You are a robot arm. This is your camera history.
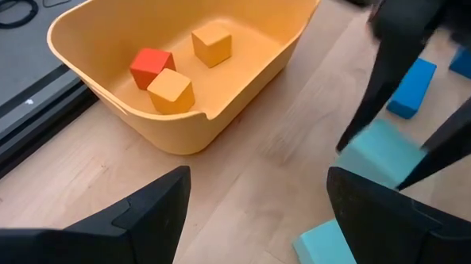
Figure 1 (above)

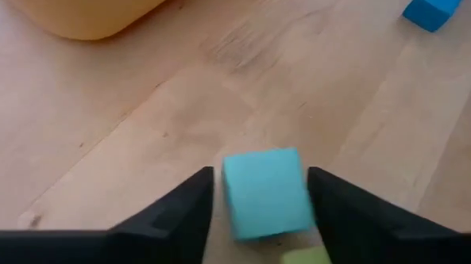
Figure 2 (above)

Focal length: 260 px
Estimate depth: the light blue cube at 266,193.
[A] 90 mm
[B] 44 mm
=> A
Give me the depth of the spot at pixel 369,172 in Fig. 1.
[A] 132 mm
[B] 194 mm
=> A
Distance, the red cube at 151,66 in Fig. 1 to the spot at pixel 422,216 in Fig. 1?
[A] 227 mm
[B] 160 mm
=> A
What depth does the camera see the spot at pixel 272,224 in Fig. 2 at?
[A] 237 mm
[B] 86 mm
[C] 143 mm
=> B
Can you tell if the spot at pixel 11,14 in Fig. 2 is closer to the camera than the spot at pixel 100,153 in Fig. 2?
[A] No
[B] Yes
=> A
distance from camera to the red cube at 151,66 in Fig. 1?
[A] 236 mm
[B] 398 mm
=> A
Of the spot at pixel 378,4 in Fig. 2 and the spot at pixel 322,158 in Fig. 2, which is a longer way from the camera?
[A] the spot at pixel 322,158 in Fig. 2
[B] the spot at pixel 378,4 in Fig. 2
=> B
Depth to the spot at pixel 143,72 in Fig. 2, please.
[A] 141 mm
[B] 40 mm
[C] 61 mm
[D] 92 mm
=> A
